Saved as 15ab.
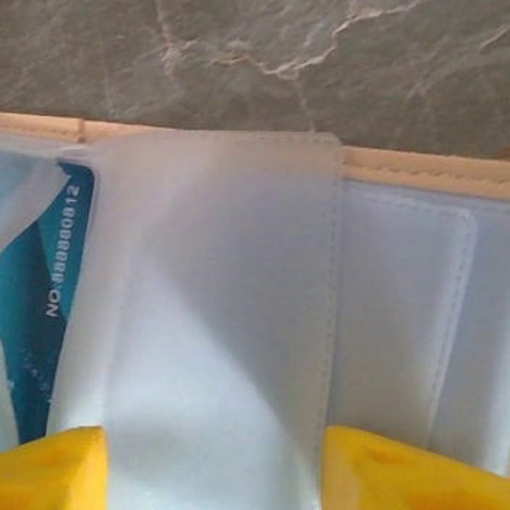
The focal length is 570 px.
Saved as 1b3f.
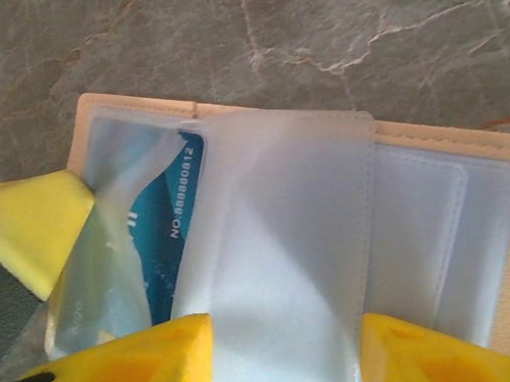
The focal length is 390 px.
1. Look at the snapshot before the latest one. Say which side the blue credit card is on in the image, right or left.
left
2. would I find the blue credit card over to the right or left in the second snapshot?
left
